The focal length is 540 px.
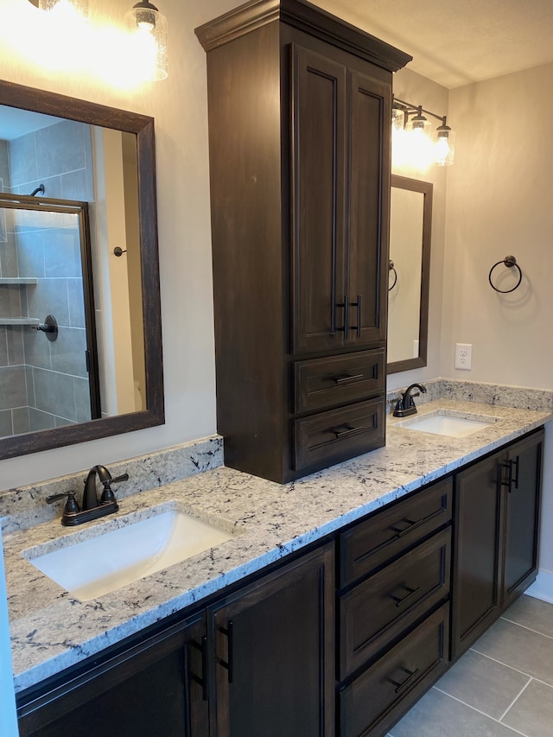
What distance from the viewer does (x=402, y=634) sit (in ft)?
5.61

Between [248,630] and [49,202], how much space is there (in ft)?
3.67

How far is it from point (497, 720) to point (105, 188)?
6.99 feet

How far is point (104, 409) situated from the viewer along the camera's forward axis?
1.48 meters

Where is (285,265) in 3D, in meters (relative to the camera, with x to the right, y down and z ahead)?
(0.03, -0.29, 1.52)

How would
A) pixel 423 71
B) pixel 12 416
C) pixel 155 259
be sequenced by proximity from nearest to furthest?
1. pixel 12 416
2. pixel 155 259
3. pixel 423 71

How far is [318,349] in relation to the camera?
64.0 inches

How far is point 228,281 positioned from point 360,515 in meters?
0.80

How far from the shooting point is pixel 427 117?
256 centimetres

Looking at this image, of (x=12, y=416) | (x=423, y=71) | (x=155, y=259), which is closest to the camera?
(x=12, y=416)

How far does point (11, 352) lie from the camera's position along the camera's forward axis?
4.21 ft

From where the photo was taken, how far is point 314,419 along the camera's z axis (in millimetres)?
1640

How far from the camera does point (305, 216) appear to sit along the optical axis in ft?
5.02

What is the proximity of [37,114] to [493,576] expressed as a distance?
2245mm

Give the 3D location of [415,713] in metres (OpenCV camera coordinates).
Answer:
(0.49, 1.23, 1.92)

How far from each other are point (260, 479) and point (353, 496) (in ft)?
0.98

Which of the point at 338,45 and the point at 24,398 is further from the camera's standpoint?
the point at 338,45

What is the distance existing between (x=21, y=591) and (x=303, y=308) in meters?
0.98

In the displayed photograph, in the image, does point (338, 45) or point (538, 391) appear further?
point (538, 391)

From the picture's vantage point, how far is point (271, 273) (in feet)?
5.03

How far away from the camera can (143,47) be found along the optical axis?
1.39 metres

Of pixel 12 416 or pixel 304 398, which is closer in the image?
pixel 12 416

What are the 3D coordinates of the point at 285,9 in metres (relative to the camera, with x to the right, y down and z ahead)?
(0.02, -0.94, 1.41)
